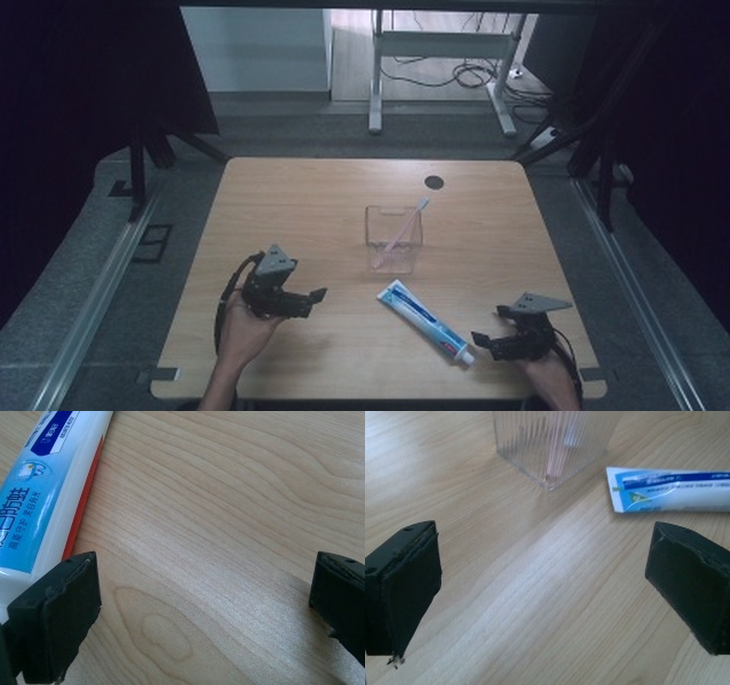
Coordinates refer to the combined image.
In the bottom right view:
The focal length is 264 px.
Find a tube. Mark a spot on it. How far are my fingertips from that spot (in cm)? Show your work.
Where the fingertips would meet: pixel (551, 544), depth ≈ 11.2 cm
Tube: pixel (697, 490), depth ≈ 23.2 cm
Forward = object depth - fingertip depth = 23.2 - 11.2 = 12.0 cm
Right of the fingertips ≈ 14.1 cm
Down from the fingertips ≈ -4.6 cm
Total distance = √(forward² + right² + down²) = √(12.0² + 14.1² + (-4.6)²) = 19.1 cm
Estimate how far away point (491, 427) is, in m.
0.306
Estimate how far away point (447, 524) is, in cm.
22.7
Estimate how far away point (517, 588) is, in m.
0.199
